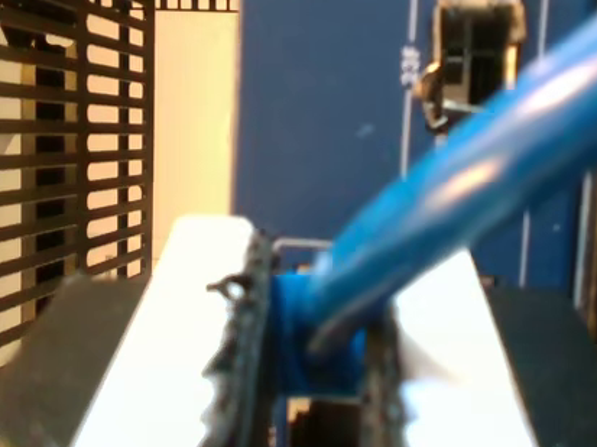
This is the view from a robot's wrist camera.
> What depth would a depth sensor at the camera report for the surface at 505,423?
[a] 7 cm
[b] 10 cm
a
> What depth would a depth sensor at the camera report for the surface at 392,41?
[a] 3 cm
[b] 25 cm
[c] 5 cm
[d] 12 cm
d
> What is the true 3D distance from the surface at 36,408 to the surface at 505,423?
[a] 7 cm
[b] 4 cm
b
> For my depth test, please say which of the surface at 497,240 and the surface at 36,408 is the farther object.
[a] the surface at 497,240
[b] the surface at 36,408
a
